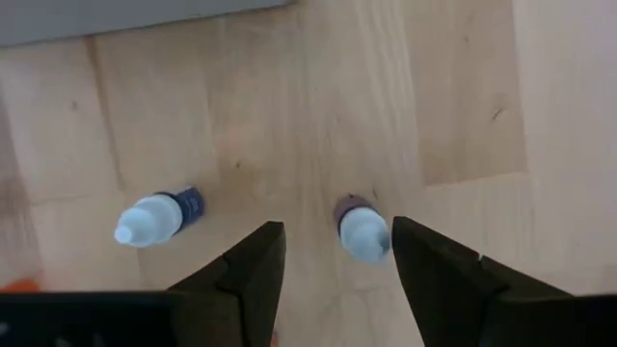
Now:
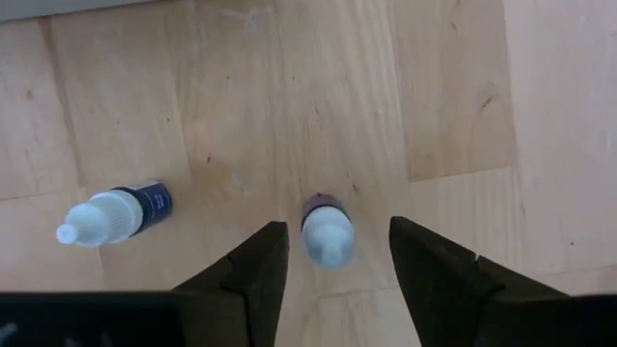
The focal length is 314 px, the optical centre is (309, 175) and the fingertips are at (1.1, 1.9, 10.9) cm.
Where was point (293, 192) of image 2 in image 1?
[316, 195]
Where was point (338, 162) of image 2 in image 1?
[358, 167]
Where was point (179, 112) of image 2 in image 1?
[211, 122]
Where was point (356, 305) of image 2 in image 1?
[376, 300]
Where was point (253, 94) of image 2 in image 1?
[278, 104]
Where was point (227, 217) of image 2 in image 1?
[255, 218]
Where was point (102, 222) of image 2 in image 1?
[152, 224]
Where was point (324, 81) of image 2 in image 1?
[345, 92]
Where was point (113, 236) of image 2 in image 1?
[159, 236]
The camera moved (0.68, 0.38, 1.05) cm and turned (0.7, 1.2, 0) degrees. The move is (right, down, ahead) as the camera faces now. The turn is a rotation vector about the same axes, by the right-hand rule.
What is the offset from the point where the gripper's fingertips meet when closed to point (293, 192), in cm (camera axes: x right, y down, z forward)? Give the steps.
In image 1: (316, 195)
Lens distortion: small
Without the rotation = (316, 195) rotated by (-0.7, -1.2, 0) degrees = (309, 199)
Shift in x = 309 − 293 = 16 px
Pixels from centre = 309 − 309 = 0 px
Depth = (focal length × move right − pixels from centre × move ahead) ÷ shift = (314 × 0.68 − 0 × 1.05) ÷ 16 = (213.52 − 0) ÷ 16 = 213.52 ÷ 16 = 13.3 cm
Right of the camera = (x − centre x) × depth ÷ focal length = (293 − 309) × 13.3 ÷ 314 = -0.7 cm
Down from the camera = (y − centre y) × depth ÷ focal length = (192 − 175) × 13.3 ÷ 314 = 0.7 cm
From the fingertips = (right, down, depth) − fingertips = (-0.7, 0.7, 13.3) − (1.1, 1.9, 10.9) = (-1.8, -1.2, 2.4) cm
Would the fingertips close on that exact spot? no
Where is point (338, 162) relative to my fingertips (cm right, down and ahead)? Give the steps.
In image 1: (358, 167)
Lens distortion: small
Without the rotation = (358, 167) rotated by (-0.7, -1.2, 0) degrees = (351, 171)
Shift in x = 351 − 338 = 13 px
Pixels from centre = 351 − 309 = 42 px
Depth = (focal length × move right − pixels from centre × move ahead) ÷ shift = (314 × 0.68 − 42 × 1.05) ÷ 13 = (213.52 − 44.1) ÷ 13 = 169.42 ÷ 13 = 13.0 cm
Right of the camera = (x − centre x) × depth ÷ focal length = (338 − 309) × 13.0 ÷ 314 = 1.2 cm
Down from the camera = (y − centre y) × depth ÷ focal length = (162 − 175) × 13.0 ÷ 314 = -0.5 cm
From the fingertips = (right, down, depth) − fingertips = (1.2, -0.5, 13.0) − (1.1, 1.9, 10.9) = (0.1, -2.4, 2.1) cm
Would the fingertips close on that exact spot? no
